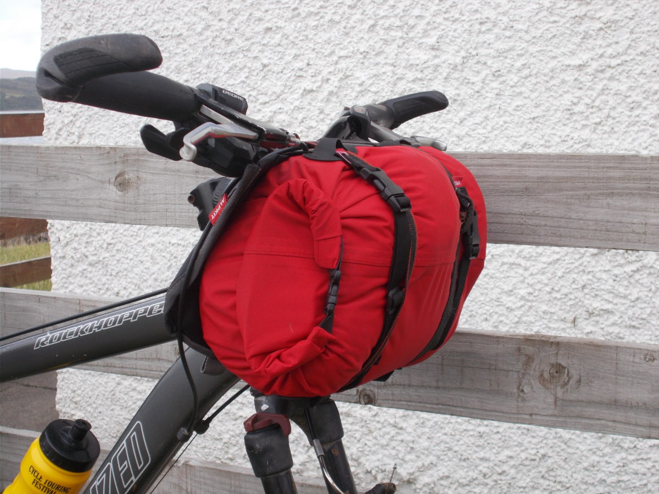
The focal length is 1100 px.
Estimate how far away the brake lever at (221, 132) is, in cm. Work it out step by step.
Edge pixels: (181, 158), (255, 132)
Real size ≈ 6.0 cm
Apparent size = √((255 − 181)² + (158 − 132)²) = 78 px
Depth = focal length × real size ÷ apparent size = 1100 × 6.0 ÷ 78 = 84.6 cm
